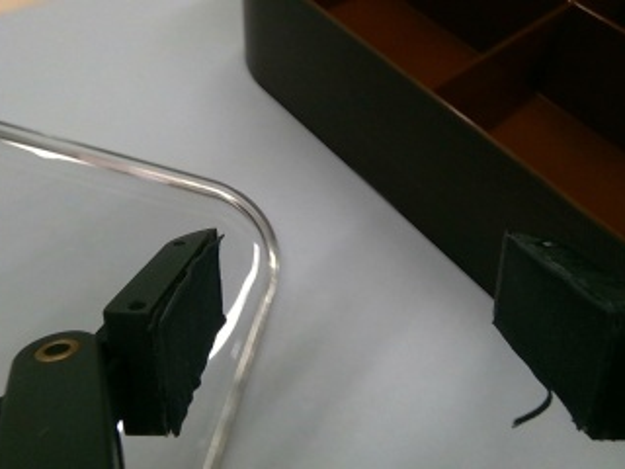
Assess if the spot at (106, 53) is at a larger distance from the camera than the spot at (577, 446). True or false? true
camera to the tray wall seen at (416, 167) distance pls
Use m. 0.169
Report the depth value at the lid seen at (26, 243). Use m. 0.172
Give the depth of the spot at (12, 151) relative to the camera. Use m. 0.194
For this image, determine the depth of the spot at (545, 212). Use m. 0.133
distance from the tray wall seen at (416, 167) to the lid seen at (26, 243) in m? 0.160
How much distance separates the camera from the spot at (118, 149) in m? 0.200
